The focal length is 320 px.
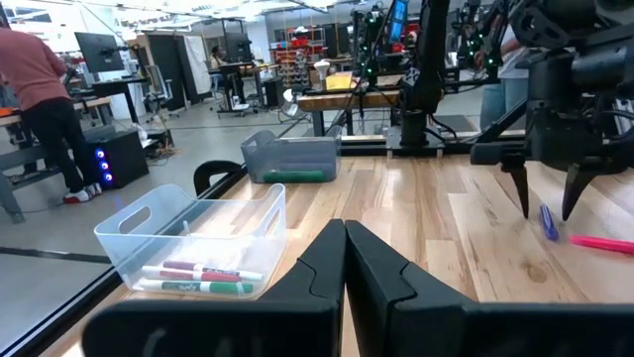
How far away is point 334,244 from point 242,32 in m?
5.145

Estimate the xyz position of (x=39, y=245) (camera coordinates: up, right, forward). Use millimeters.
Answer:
(-426, -1864, 2111)

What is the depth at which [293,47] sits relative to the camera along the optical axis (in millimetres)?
4480

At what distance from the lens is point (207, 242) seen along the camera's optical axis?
1.091 ft

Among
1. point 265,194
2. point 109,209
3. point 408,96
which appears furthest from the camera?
point 109,209

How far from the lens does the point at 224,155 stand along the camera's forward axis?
3.551 m

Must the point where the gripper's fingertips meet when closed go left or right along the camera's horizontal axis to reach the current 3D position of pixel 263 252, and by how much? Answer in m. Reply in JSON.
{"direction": "left", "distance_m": 0.071}

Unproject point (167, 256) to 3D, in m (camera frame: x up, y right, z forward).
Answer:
(-0.081, -0.163, 0.345)

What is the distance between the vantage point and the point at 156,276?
1.181ft

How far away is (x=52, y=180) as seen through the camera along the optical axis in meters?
3.401

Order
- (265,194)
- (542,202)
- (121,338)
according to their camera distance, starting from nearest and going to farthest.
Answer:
(121,338) < (542,202) < (265,194)

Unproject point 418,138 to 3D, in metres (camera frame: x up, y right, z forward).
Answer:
(0.097, 0.223, 0.721)

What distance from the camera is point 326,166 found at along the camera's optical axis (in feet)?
2.076

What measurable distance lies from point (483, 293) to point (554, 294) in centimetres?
6.6

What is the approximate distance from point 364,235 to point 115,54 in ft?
14.238

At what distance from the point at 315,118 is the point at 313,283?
179.7 cm

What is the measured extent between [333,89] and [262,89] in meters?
3.208

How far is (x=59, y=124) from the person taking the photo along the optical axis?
2.610m

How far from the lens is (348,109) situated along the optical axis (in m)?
1.753

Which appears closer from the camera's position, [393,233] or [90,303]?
[90,303]

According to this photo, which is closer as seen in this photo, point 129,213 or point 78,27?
point 129,213

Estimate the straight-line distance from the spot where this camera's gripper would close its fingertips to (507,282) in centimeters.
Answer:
30.7

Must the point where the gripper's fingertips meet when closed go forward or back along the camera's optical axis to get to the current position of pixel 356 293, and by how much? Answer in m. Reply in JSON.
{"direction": "back", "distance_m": 0.023}

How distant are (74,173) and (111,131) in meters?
0.566

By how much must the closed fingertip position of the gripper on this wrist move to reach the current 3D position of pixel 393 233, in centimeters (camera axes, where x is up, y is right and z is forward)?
(-5.3, 9.3, 33.4)

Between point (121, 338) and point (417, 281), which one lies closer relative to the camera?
point (121, 338)

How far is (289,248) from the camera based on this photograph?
1.426 feet
